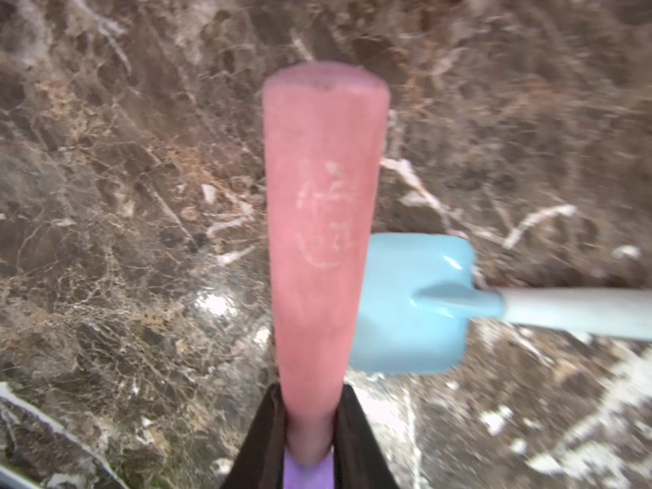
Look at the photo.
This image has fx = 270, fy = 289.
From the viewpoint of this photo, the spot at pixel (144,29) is 14 centimeters away.
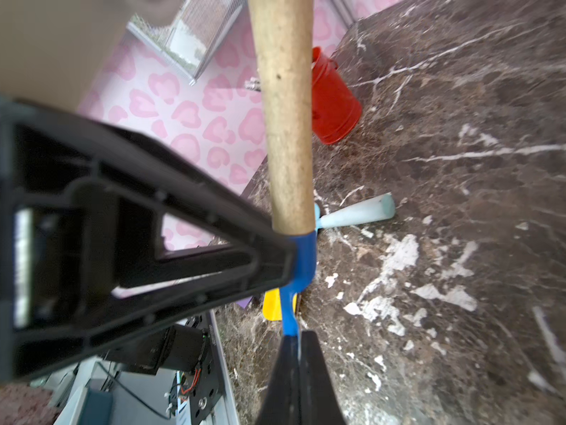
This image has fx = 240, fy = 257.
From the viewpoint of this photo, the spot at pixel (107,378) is 69 centimeters away.
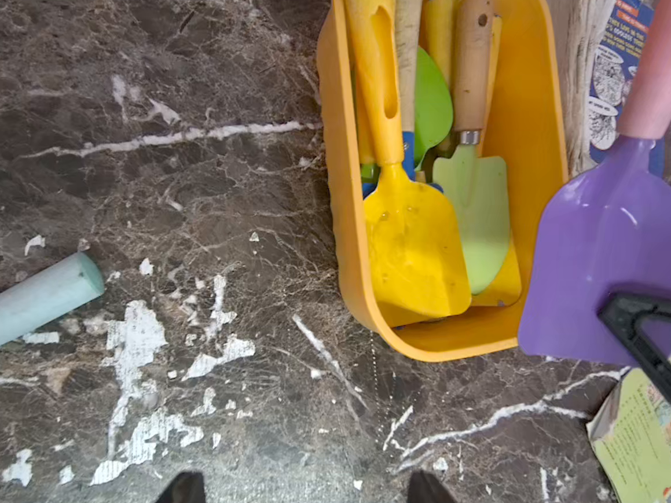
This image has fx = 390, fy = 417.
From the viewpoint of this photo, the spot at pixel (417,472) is 30 centimeters away.
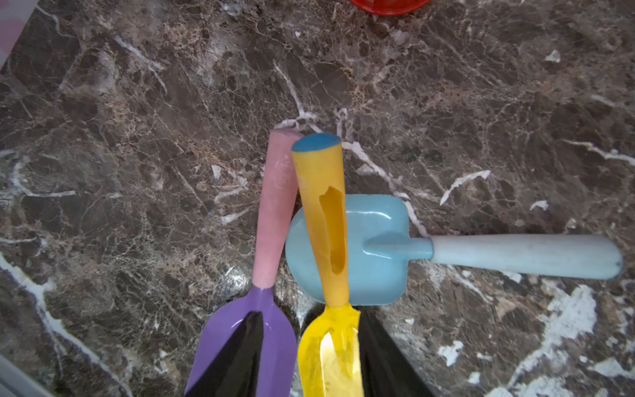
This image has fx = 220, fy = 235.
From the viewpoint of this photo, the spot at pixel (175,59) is 18 centimeters away.
